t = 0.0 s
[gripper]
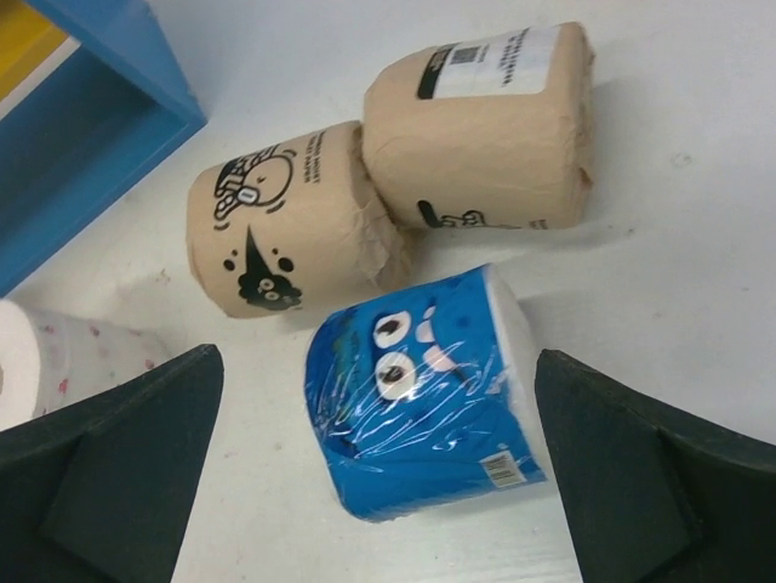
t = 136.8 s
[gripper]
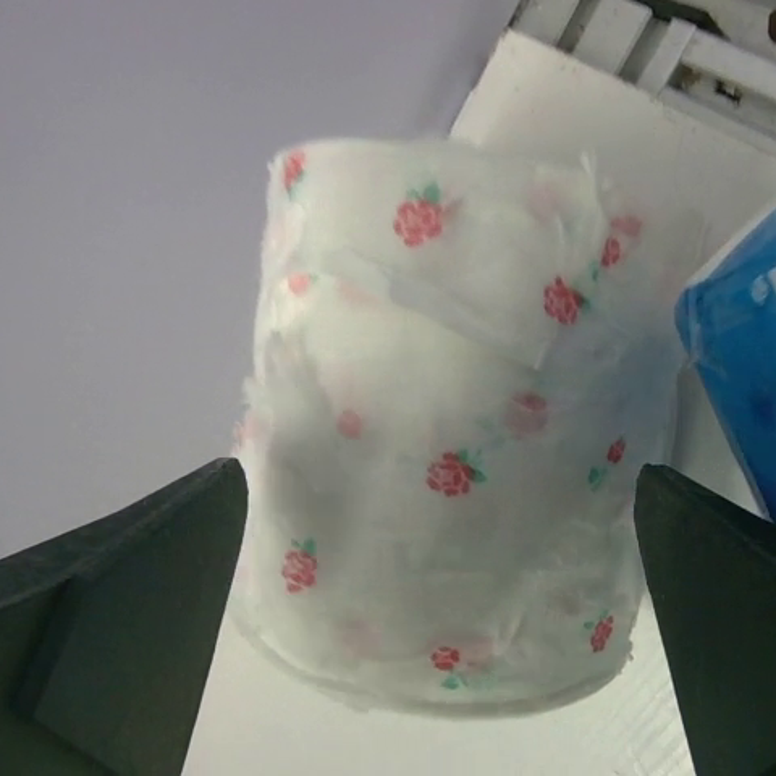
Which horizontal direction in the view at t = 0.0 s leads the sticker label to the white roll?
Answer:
Left
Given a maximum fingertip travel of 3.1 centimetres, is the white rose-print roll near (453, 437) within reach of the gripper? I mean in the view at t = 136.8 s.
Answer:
Yes
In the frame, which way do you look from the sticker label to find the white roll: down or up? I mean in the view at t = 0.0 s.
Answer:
Down
